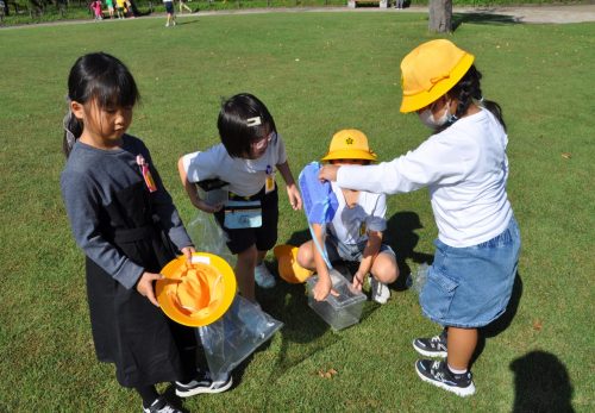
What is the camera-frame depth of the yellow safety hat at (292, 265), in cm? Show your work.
Edges: (278, 245), (302, 283)
True span across the line of sight ≈ 30.1 cm
Span in the image = √((302 - 278)² + (283 - 245)²) = 45 px
Focal length ≈ 470 px
Depth = focal length × true span / span in the image = 470 × 30.1 / 45 = 314.4 cm
